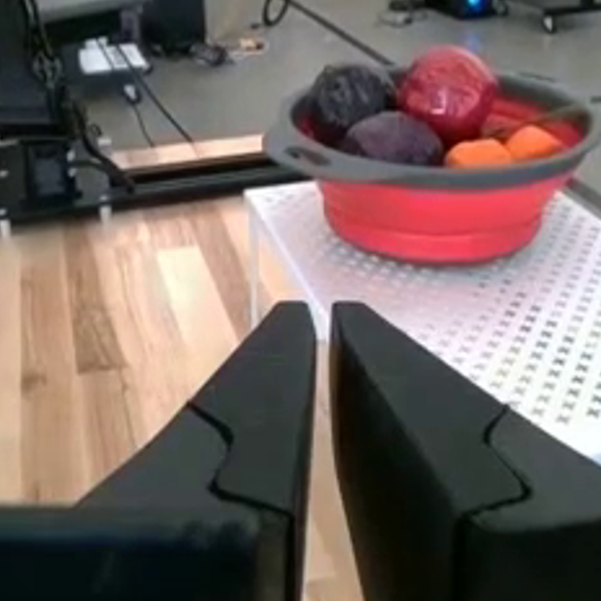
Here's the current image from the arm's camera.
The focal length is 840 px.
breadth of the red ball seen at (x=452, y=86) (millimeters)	55
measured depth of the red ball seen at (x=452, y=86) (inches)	20.2
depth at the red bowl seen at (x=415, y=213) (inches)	18.9
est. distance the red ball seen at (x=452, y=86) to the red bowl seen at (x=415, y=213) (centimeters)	8.9
